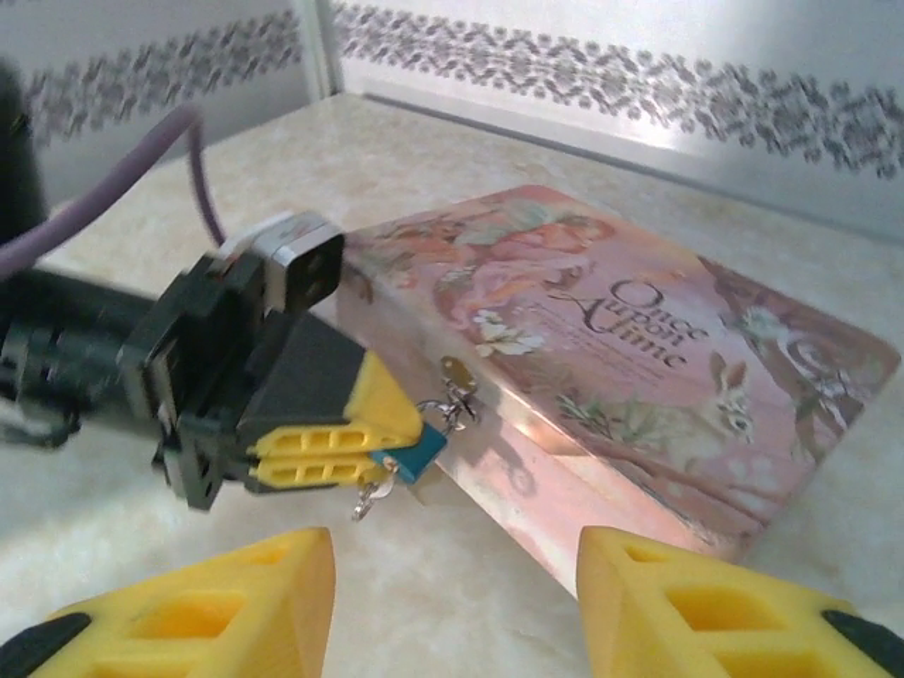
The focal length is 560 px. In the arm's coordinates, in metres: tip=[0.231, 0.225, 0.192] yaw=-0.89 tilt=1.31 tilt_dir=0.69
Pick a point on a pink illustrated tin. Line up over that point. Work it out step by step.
Pink illustrated tin: at (620, 353)
Going straight down, the gripper lands: below the image
Error right in the image ≈ 0.072 m
Error up in the image ≈ 0.136 m
Image right, in the arm's axes = (cos(yaw), sin(yaw)) = (cos(-0.89), sin(-0.89)) = (0.629, -0.777)
Image up, in the arm's axes = (-sin(yaw), cos(yaw)) = (0.777, 0.629)
Move = error right × image right + error up × image up = 0.072 × (0.629, -0.777) + 0.136 × (0.777, 0.629) = (0.151, 0.030) m
New position = tip + move = (0.231, 0.225) + (0.151, 0.030) = (0.382, 0.255) m
Length of the move = √(0.151² + 0.030²) = 0.154 m
Lined up already (within 0.02 m)? 0.154 ≥ 0.02, so no
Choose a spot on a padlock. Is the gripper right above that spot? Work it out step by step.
Padlock: at (421, 455)
Going straight down, the gripper lands: below the image
Error right in the image ≈ -0.016 m
Error up in the image ≈ 0.093 m
Image right, in the arm's axes = (cos(yaw), sin(yaw)) = (cos(-0.89), sin(-0.89)) = (0.629, -0.777)
Image up, in the arm's axes = (-sin(yaw), cos(yaw)) = (0.777, 0.629)
Move = error right × image right + error up × image up = -0.016 × (0.629, -0.777) + 0.093 × (0.777, 0.629) = (0.062, 0.071) m
New position = tip + move = (0.231, 0.225) + (0.062, 0.071) = (0.293, 0.296) m
Length of the move = √(0.062² + 0.071²) = 0.094 m
Lined up (within 0.02 m)? 0.094 ≥ 0.02, so no
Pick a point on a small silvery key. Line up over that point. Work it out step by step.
Small silvery key: at (370, 497)
Going straight down, the gripper lands: below the image
Error right in the image ≈ -0.039 m
Error up in the image ≈ 0.090 m
Image right, in the arm's axes = (cos(yaw), sin(yaw)) = (cos(-0.89), sin(-0.89)) = (0.629, -0.777)
Image up, in the arm's axes = (-sin(yaw), cos(yaw)) = (0.777, 0.629)
Move = error right × image right + error up × image up = -0.039 × (0.629, -0.777) + 0.090 × (0.777, 0.629) = (0.045, 0.087) m
New position = tip + move = (0.231, 0.225) + (0.045, 0.087) = (0.276, 0.312) m
Length of the move = √(0.045² + 0.087²) = 0.098 m
Lined up already (within 0.02 m)? 0.098 ≥ 0.02, so no
